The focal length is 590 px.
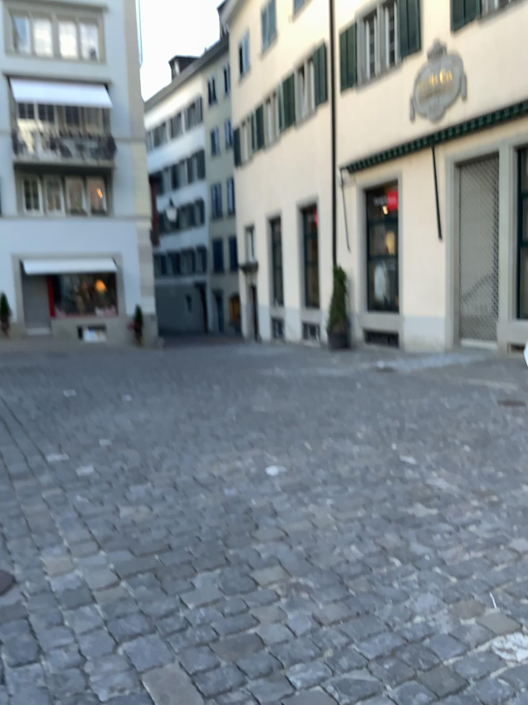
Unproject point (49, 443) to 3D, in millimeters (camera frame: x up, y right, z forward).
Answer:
(-785, -1700, 4719)

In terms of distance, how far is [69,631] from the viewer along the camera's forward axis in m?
2.21

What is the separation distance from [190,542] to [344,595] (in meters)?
0.86

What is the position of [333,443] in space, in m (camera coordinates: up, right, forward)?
(-0.77, 0.55, 4.66)

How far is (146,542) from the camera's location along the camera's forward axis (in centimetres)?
294

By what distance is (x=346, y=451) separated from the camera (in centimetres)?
445

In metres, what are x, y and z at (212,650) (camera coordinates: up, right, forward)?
(-1.06, -0.18, 2.07)

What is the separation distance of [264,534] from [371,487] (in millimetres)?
962

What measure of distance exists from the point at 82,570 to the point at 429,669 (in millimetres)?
1540

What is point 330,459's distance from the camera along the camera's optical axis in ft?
14.0

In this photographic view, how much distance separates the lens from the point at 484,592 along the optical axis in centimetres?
242

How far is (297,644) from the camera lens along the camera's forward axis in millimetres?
2098

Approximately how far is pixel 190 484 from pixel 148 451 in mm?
812

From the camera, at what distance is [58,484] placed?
380 centimetres

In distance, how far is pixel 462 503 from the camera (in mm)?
3395

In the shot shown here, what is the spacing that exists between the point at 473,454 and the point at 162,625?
2834mm

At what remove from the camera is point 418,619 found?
7.34 feet
